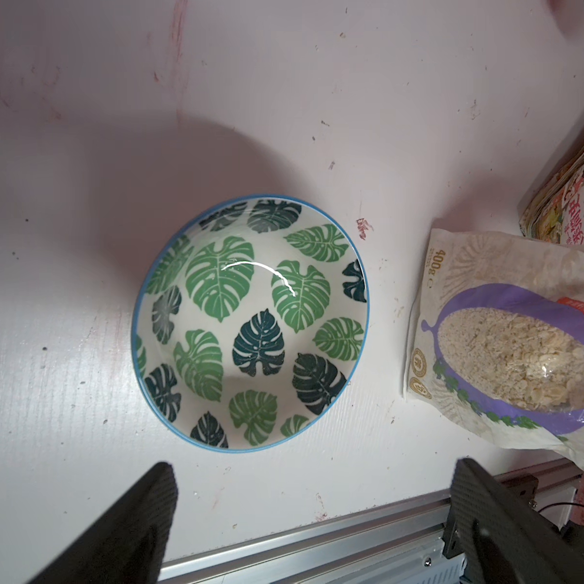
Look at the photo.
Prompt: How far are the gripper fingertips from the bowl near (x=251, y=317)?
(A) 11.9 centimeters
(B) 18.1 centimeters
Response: A

